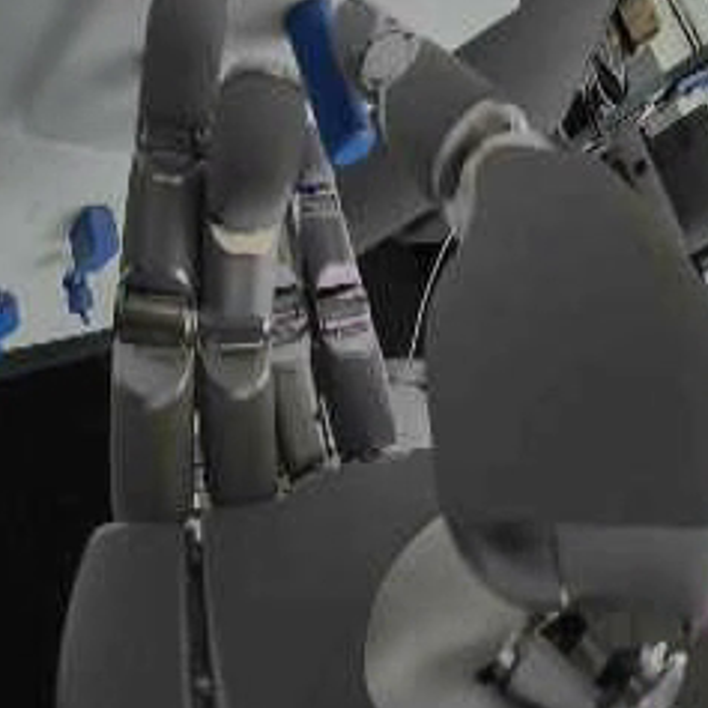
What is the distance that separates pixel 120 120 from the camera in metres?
0.12

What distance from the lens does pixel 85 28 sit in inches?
3.05

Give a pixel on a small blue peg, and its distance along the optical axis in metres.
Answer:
[327, 85], 0.102 metres

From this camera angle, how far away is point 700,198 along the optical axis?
31.95 inches

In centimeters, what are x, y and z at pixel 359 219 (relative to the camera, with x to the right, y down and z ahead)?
(0.6, -12.6, 46.1)

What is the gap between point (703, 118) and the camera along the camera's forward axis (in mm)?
750

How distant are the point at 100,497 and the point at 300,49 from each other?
0.84 metres

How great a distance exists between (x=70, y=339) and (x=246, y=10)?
0.35 meters

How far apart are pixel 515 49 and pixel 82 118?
0.25 meters

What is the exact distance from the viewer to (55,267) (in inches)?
7.43

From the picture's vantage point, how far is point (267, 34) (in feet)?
0.37

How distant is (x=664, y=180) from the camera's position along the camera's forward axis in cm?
87.0

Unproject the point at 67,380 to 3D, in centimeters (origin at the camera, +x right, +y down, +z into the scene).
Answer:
(-55.0, 7.2, 68.7)

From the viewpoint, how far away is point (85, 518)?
2.223 ft
